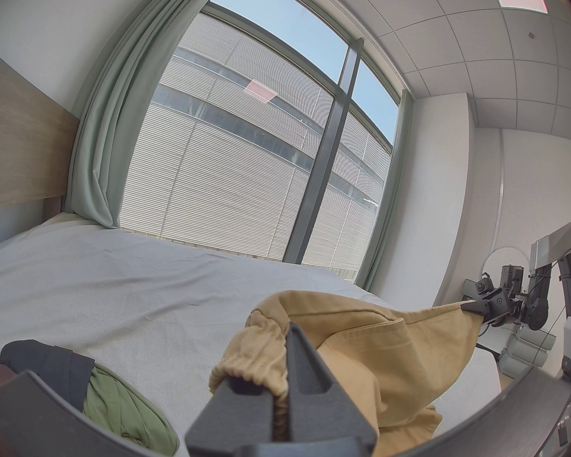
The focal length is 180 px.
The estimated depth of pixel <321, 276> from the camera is 52.6 inches.
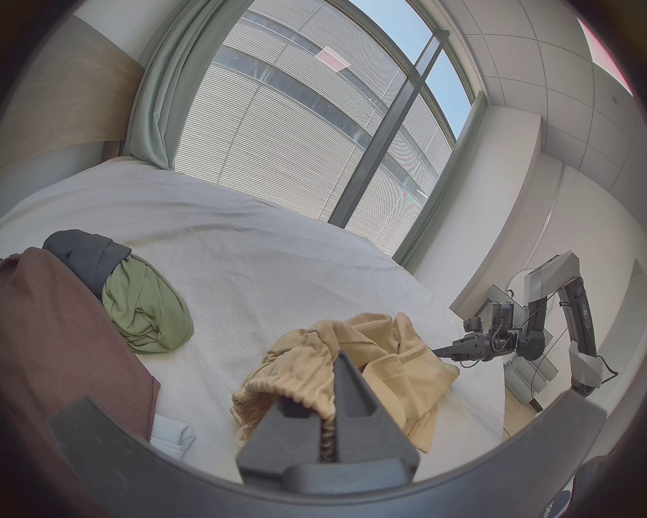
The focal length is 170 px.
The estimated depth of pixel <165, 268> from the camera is 9.2 inches.
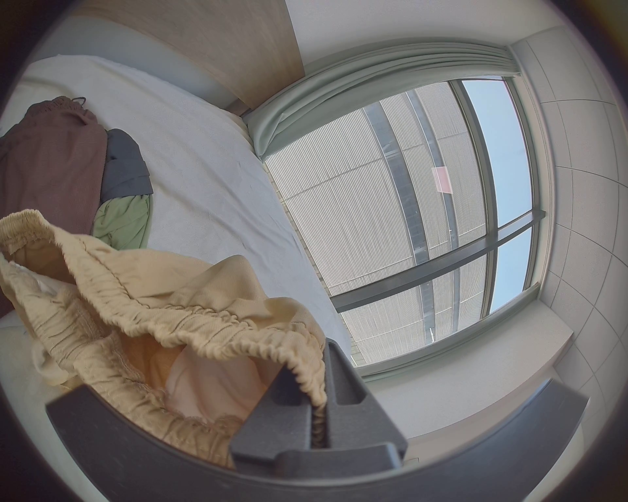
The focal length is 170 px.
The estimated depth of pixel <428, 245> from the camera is 49.9 inches.
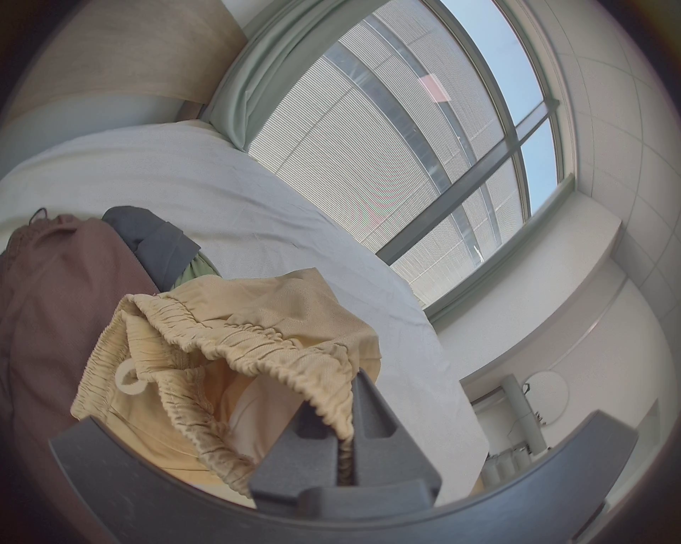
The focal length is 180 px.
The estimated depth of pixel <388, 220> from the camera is 55.2 inches.
